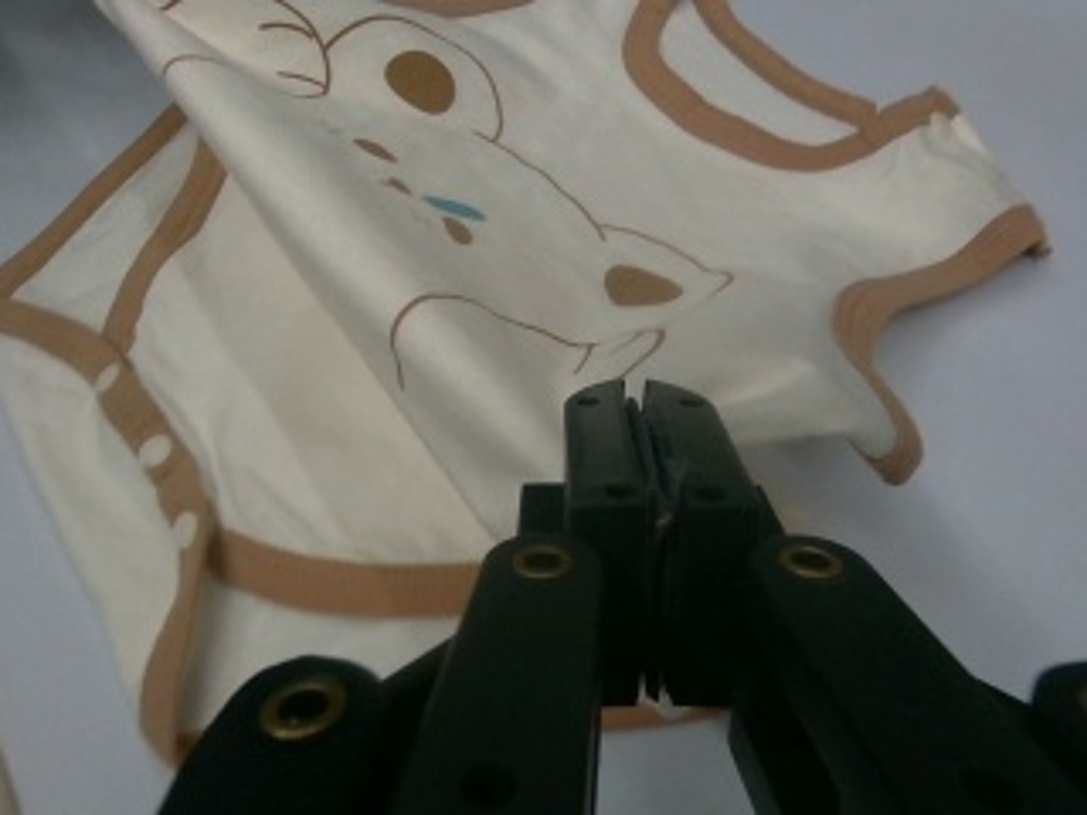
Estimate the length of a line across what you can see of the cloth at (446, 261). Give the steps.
Physical span ≈ 27.9 cm
Edges: (14, 426), (865, 102)
Span in the image = √((865 - 14)² + (426 - 102)²) = 911 px
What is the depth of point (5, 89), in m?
0.280
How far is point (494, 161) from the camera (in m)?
0.236
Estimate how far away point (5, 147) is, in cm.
26.3
